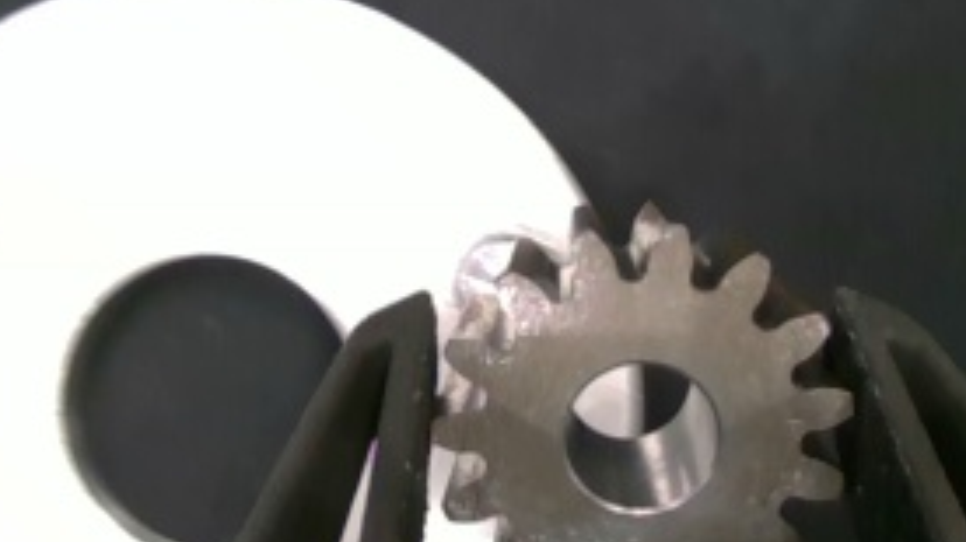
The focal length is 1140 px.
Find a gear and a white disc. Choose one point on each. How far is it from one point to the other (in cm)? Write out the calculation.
Gear: pixel (635, 501), depth ≈ 11.3 cm
White disc: pixel (183, 117), depth ≈ 17.8 cm
Gap across the image ≈ 8.4 cm
Depth gap = 17.8 - 11.3 = 6.5 cm
Distance = sqrt(gap across the image^2 + depth gap^2) = sqrt(8.4^2 + 6.5^2) = 10.6 cm
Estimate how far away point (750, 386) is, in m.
0.11
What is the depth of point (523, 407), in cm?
11.0
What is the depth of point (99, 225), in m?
0.18
